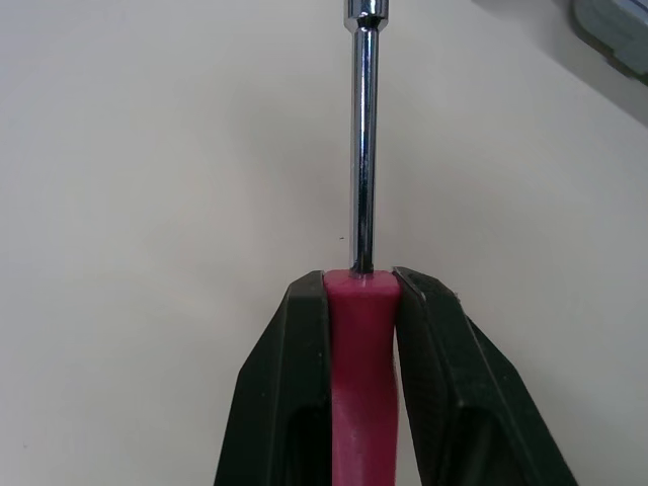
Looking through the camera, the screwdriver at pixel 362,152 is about 9 cm away.
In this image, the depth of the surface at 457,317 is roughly 7 cm.
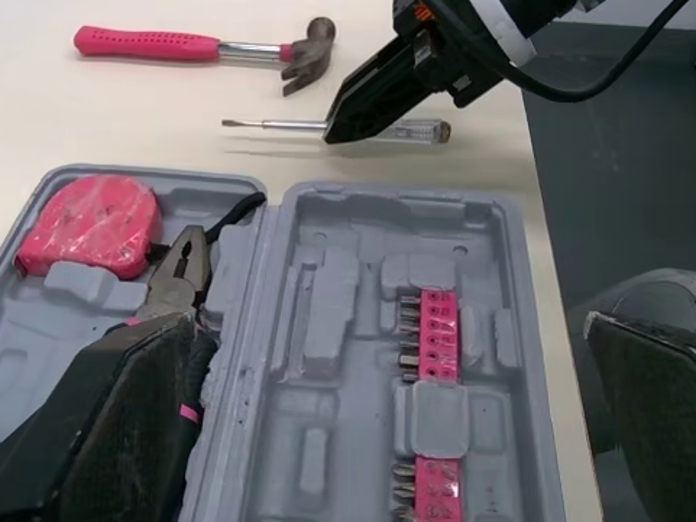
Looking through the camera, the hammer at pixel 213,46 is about 39 cm away.
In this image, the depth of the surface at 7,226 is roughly 30 cm.
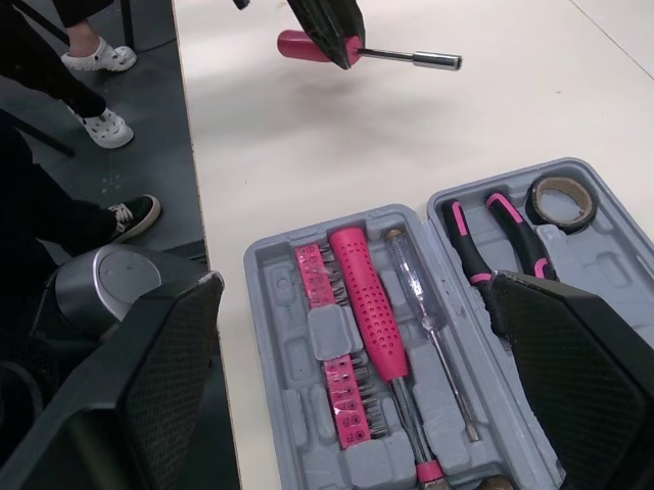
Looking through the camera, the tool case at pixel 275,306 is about 26 cm away.
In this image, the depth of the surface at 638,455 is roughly 6 cm.
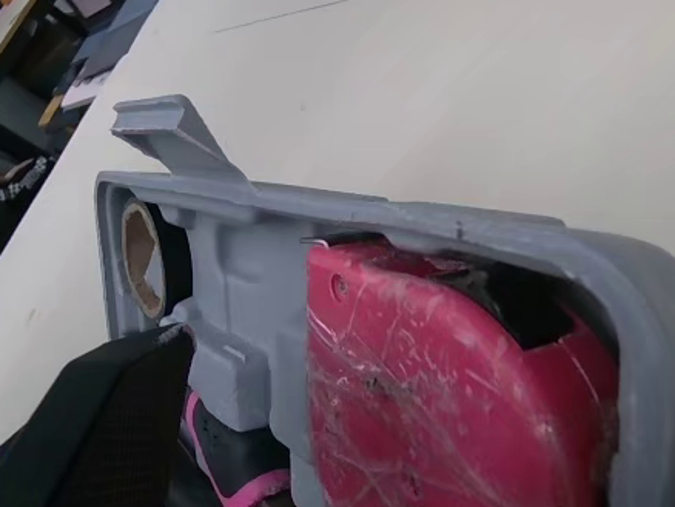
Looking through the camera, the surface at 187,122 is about 12 cm away.
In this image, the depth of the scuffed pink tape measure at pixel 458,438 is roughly 7 cm.
